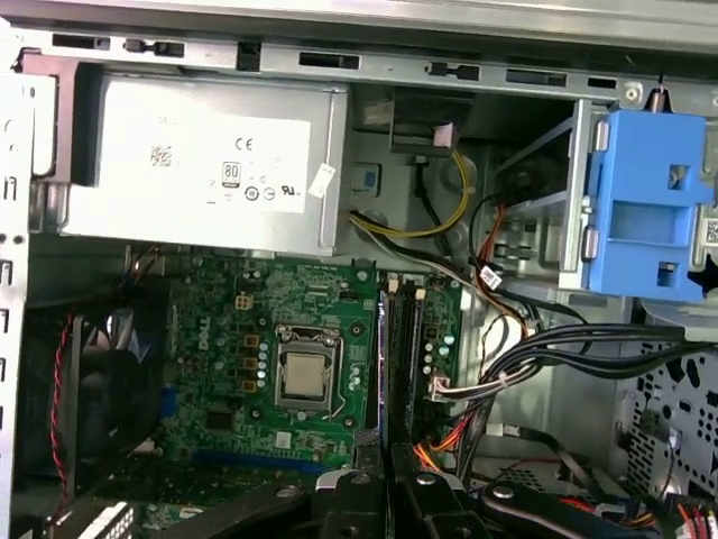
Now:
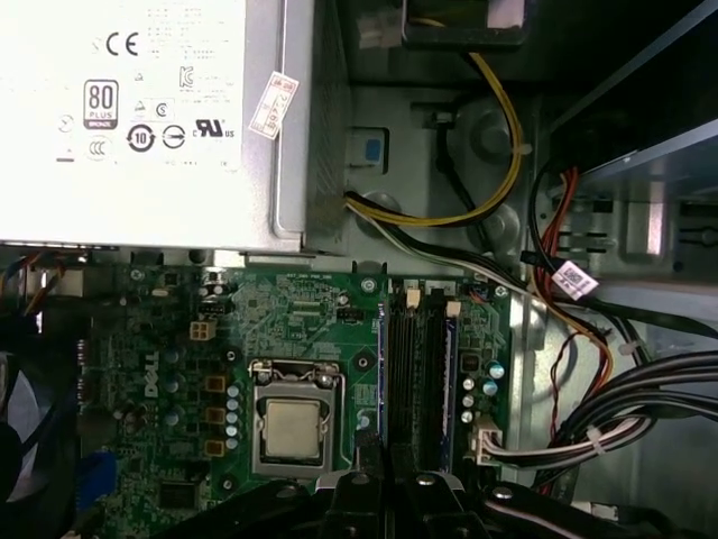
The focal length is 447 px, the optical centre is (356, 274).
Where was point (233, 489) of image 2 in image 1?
[260, 417]
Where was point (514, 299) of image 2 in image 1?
[464, 290]
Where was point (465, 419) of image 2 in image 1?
[425, 371]
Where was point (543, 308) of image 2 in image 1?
[483, 297]
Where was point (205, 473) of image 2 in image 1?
[240, 405]
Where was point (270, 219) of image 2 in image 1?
[317, 239]
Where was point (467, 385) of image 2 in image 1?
[428, 348]
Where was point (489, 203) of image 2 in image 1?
[448, 223]
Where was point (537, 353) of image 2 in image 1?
[480, 328]
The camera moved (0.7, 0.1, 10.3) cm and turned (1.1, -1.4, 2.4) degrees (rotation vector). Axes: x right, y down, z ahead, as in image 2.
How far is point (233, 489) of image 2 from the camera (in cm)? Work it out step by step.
Same point in image 1: (260, 417)
Lens distortion: small
With the camera's turn undone = (260, 417) rotated by (-1.1, 1.4, -2.4) degrees = (277, 429)
Parallax in y = 429 - 489 = -60 px
Pixels from centre = 429 - 274 = 155 px
Depth = (focal length * move down - pixels from centre * move ahead) / parallax = (447 * 0.1 - 155 * 10.3) / (-60) = (44.7 - 1596.5) / (-60) = -1551.8 / (-60) = 25.9 cm
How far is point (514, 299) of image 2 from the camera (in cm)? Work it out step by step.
Same point in image 1: (464, 290)
Lens distortion: small
With the camera's turn undone = (464, 290) rotated by (-1.1, 1.4, -2.4) degrees = (476, 294)
Parallax in x = 476 - 514 = -38 px
Pixels from centre = 476 - 356 = 120 px
Depth = (focal length * move right - pixels from centre * move ahead) / parallax = (447 * 0.7 - 120 * 10.3) / (-38) = (312.9 - 1236) / (-38) = -923.1 / (-38) = 24.3 cm
